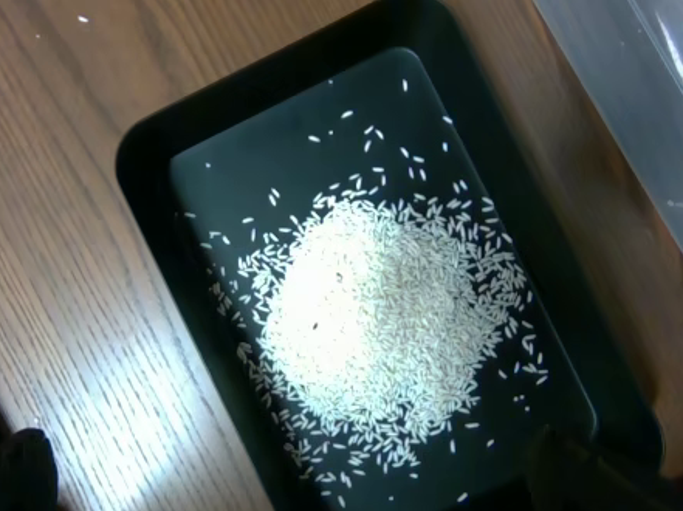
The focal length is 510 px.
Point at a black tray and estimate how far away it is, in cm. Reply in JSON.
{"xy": [219, 149], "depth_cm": 28.8}
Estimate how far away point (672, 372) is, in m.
0.277
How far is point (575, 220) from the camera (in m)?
0.279
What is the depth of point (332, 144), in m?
0.284
